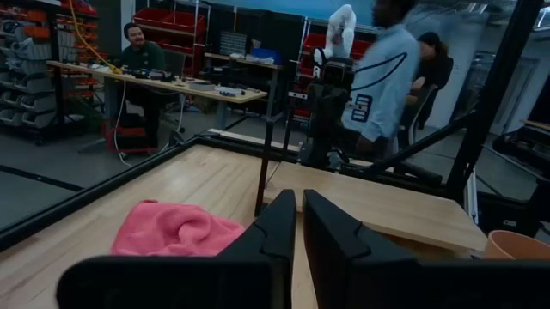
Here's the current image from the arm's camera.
The pink cloth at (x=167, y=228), left of the hand or right of it?
A. left
B. right
A. left

Which way should the end effector shift to line up with the orange cup, left or right?
A. right
B. left
A. right

How much does the wrist need to advance for the fingertips to be even with the pink cloth?
A. 0.253 m
B. 0.057 m
C. 0.120 m
A. 0.253 m

